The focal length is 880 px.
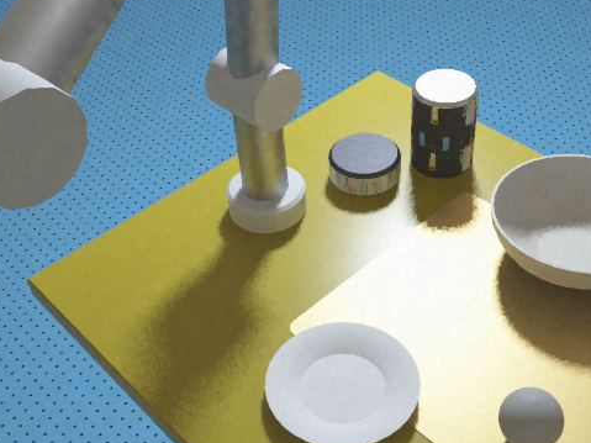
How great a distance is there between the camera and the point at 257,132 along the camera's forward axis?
3.012ft

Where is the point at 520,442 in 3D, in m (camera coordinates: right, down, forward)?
(0.188, 0.185, 0.744)

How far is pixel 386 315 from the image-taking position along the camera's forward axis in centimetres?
89.4

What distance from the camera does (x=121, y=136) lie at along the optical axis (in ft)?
8.660

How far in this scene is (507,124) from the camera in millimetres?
2556

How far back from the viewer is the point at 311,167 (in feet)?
3.533

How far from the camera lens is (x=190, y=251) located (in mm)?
983

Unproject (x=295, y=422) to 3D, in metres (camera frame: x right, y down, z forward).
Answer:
(0.000, 0.181, 0.792)

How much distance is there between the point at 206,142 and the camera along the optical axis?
8.492 ft

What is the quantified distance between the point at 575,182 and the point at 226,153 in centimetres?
165.7

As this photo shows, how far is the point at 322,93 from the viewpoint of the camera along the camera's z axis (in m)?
2.734

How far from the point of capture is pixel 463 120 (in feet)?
3.235

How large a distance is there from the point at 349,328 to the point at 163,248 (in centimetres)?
24.7

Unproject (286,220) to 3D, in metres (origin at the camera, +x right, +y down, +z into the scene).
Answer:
(-0.010, -0.001, 0.985)
